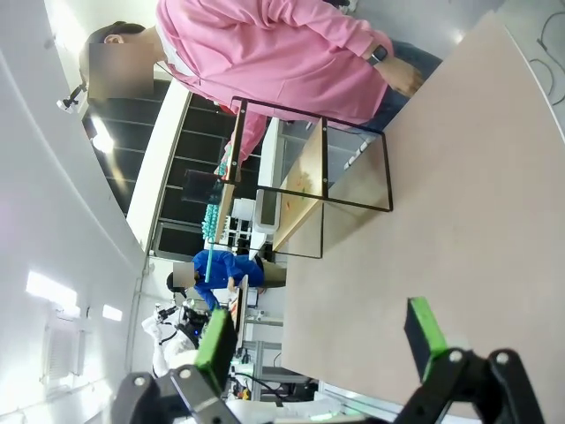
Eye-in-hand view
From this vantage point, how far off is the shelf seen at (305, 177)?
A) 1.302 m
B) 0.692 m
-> B) 0.692 m
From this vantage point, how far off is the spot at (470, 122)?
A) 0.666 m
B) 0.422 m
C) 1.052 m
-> B) 0.422 m
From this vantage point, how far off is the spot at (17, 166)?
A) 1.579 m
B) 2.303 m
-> A) 1.579 m
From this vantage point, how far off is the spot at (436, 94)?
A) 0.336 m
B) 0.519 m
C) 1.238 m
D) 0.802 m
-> B) 0.519 m
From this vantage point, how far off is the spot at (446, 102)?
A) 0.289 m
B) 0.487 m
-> B) 0.487 m
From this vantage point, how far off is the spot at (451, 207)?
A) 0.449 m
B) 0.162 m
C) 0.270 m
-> A) 0.449 m
